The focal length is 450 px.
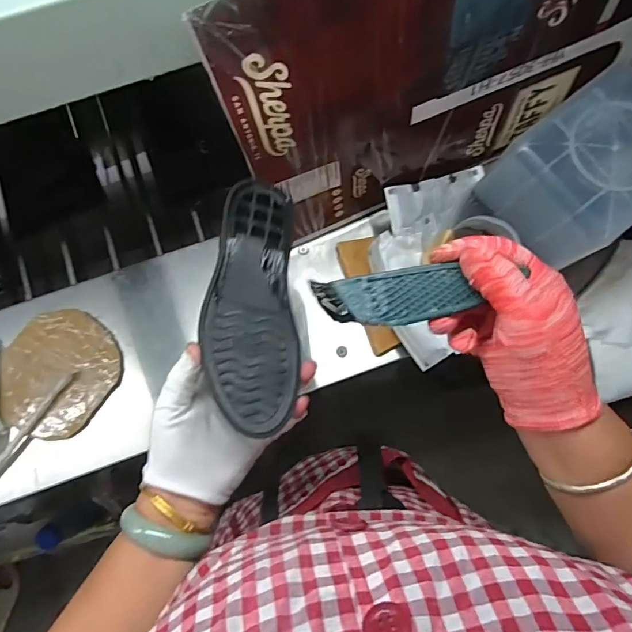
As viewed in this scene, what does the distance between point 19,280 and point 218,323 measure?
0.46 meters

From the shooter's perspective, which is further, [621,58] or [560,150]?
[621,58]

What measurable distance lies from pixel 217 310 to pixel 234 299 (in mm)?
16

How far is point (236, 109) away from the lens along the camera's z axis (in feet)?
1.24

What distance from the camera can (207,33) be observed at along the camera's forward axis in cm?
31.6

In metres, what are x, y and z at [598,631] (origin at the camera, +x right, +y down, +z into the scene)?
(0.135, 0.150, 0.212)

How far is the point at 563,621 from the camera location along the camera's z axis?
216mm

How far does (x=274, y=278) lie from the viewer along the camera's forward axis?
14.37 inches

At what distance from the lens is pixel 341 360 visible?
2.527 ft

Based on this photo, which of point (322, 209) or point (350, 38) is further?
point (322, 209)

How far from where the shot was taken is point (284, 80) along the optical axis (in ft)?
1.21

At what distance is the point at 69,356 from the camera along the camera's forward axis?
572mm

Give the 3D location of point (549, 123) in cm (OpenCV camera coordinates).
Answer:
(22.2, -18.3, 42.5)

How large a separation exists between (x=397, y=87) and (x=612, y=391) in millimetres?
429

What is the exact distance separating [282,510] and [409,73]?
430 mm

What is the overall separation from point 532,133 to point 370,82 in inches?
6.48

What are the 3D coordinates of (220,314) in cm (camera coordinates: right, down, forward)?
(-7.4, -0.1, 34.8)

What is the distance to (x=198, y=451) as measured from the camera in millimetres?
333

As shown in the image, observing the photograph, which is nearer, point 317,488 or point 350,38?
point 350,38

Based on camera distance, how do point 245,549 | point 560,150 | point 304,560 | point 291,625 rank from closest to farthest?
point 291,625 < point 304,560 < point 245,549 < point 560,150

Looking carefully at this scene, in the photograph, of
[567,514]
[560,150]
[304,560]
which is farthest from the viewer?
[560,150]

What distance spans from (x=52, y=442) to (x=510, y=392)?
0.55m

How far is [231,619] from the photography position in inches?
8.86
